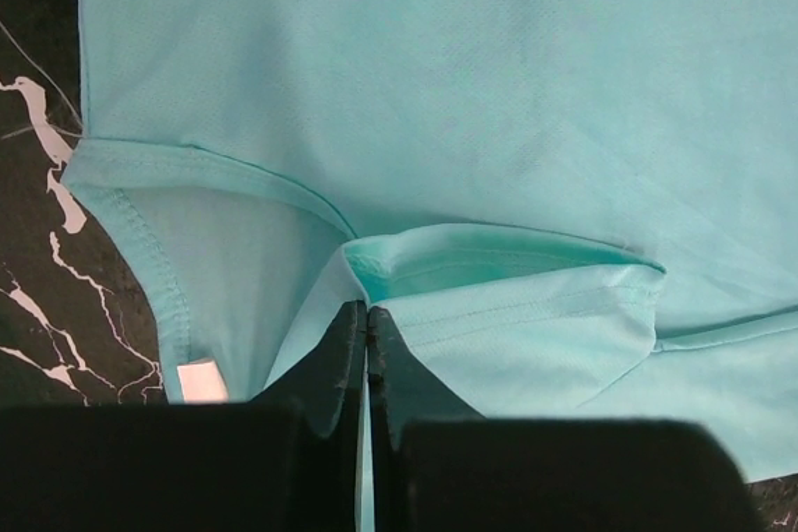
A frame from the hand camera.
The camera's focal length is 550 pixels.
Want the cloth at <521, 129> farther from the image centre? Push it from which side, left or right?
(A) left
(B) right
A
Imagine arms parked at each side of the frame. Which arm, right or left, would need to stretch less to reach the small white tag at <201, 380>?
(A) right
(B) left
B
